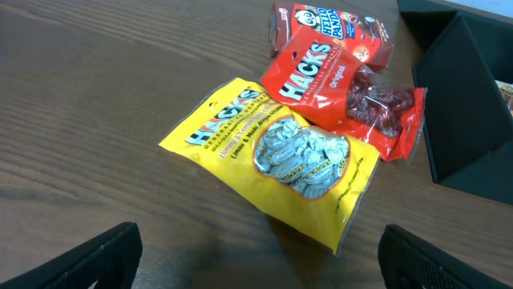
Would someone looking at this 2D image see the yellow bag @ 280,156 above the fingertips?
yes

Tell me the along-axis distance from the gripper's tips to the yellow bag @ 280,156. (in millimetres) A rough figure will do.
97

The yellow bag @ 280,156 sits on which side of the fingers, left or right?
right

